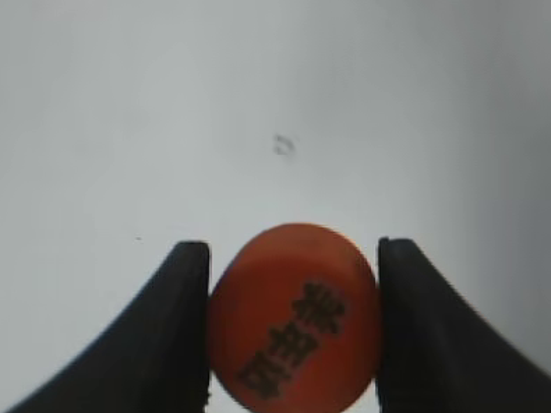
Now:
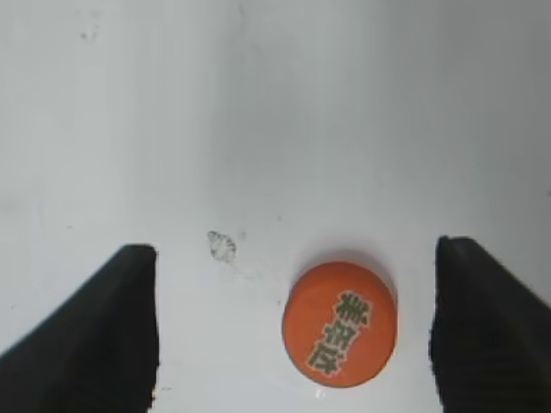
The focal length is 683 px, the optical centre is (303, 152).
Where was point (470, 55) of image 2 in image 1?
[475, 33]
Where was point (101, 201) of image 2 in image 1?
[220, 117]
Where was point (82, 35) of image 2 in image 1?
[218, 5]
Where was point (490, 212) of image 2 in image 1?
[481, 137]
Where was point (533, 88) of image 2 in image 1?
[514, 57]
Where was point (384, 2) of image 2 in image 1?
out of view
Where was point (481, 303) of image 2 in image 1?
on the gripper
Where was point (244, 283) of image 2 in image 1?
[314, 179]
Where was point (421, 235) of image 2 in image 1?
[435, 150]
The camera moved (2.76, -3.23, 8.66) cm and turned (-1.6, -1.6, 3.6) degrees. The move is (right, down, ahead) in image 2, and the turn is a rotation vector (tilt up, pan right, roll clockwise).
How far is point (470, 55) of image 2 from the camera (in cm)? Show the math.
Match in image 1: (475, 33)
Lens distortion: small
With the camera's turn undone = (475, 33) rotated by (1.6, 1.6, -3.6) degrees = (488, 1)
Shift in y = 1 - 55 = -54 px
Pixels from centre = 1 - 152 = -151 px
Depth = (focal length * move down - pixels from centre * move ahead) / shift = (683 * (-3.23) - (-151) * 8.66) / (-54) = (-2206.09 - (-1307.66)) / (-54) = -898.43 / (-54) = 16.6 cm
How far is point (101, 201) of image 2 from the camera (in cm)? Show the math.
Match in image 1: (220, 117)
Lens distortion: small
With the camera's turn undone = (220, 117) rotated by (1.6, 1.6, -3.6) degrees = (237, 103)
Shift in x = 237 - 101 = 136 px
Pixels from centre = 237 - 303 = -66 px
Depth = (focal length * move right - pixels from centre * move ahead) / shift = (683 * 2.76 - (-66) * 8.66) / 136 = (1885.08 - (-571.56)) / 136 = 2456.64 / 136 = 18.1 cm
